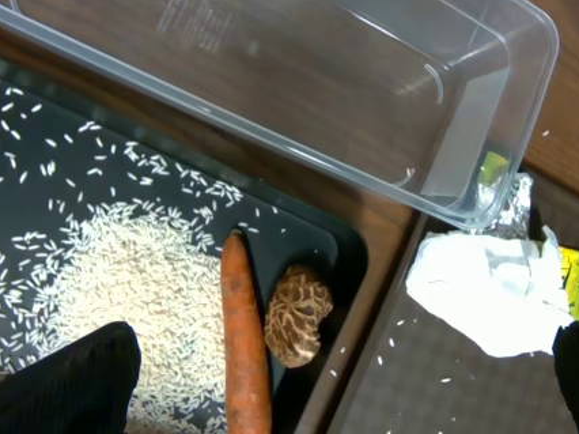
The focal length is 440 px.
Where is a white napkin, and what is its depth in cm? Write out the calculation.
Position in the image: (484, 279)
Edge pixels: (414, 300), (565, 289)
Span in pixels = sqrt((565 - 414)**2 + (300 - 289)**2) = 151 px
Actual span ~ 10.9 cm
Depth = focal length * actual span / span in pixels = 440 * 10.9 / 151 = 31.8 cm
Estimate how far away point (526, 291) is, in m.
0.311
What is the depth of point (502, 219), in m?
0.322
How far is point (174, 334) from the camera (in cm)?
28.1
